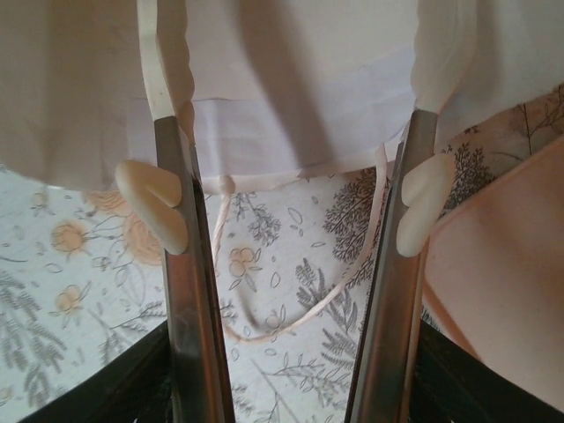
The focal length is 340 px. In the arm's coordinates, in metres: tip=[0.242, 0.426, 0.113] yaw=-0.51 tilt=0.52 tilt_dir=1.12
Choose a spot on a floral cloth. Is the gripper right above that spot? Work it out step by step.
Floral cloth: at (83, 293)
Going straight down, the gripper lands at: (295, 280)
Gap right in the image ≈ -0.126 m
Gap up in the image ≈ -0.008 m
Image right, in the arm's axes = (cos(yaw), sin(yaw)) = (cos(-0.51), sin(-0.51)) = (0.873, -0.488)
Image up, in the arm's axes = (-sin(yaw), cos(yaw)) = (0.488, 0.873)
Move = gap right × image right + gap up × image up = -0.126 × (0.873, -0.488) + (-0.008) × (0.488, 0.873) = (-0.114, 0.055) m
New position = tip + move = (0.242, 0.426) + (-0.114, 0.055) = (0.128, 0.481) m
Distance to move = √((-0.114)² + 0.055²) = 0.127 m
Lined up (within 0.02 m)? 0.127 ≥ 0.02, so no
